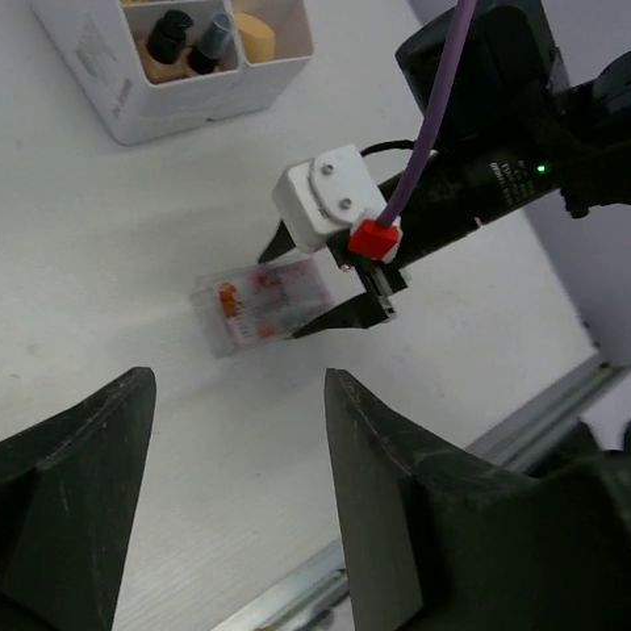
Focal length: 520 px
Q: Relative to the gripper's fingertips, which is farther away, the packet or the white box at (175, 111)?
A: white box
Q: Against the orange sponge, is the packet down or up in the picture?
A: down
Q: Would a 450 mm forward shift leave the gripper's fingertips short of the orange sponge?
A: No
